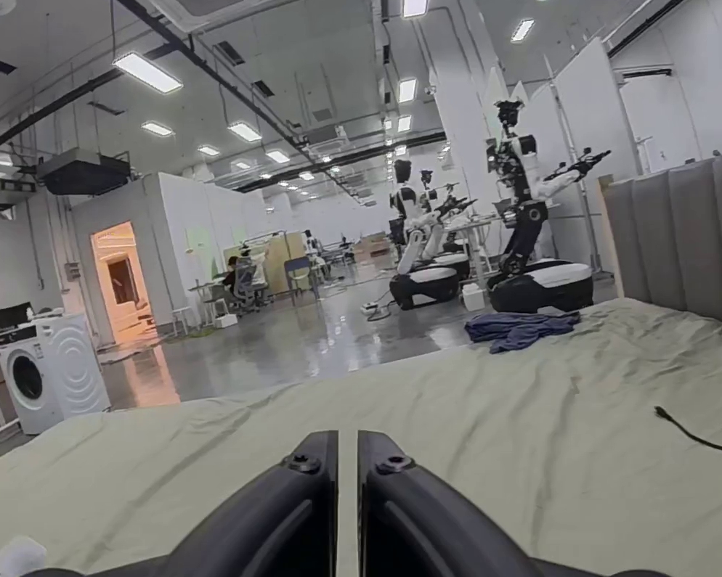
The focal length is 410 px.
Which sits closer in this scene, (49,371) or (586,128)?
(49,371)

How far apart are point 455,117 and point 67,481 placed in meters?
6.743

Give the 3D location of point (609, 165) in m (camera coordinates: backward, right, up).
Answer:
(-2.670, 1.877, 0.898)

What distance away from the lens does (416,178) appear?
515.1 centimetres

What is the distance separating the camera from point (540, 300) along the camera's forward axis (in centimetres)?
252.1

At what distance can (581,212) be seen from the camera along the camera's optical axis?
11.356ft

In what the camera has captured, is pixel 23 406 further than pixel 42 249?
No

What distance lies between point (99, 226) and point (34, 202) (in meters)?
1.563

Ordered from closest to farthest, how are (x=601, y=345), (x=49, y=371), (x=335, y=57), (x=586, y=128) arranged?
1. (x=601, y=345)
2. (x=49, y=371)
3. (x=586, y=128)
4. (x=335, y=57)

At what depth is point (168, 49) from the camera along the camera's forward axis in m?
4.176

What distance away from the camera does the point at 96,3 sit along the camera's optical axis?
421.9 centimetres

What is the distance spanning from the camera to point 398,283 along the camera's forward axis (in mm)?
4404

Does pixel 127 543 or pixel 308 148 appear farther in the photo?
pixel 308 148

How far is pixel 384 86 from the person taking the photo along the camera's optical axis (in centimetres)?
792.1

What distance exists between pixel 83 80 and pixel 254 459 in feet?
27.258

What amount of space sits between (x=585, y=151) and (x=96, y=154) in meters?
7.488

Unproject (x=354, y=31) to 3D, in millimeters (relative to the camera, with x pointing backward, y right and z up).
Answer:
(-7231, -88, 5134)

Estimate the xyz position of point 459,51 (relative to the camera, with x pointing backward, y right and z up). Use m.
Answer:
(-6.009, 1.670, 3.903)

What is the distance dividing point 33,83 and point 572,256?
29.409ft

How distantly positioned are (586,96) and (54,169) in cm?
759.8

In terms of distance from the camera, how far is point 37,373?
95.06 inches

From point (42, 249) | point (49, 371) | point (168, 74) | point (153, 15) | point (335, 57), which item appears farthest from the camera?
point (335, 57)

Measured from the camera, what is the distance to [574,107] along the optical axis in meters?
2.906
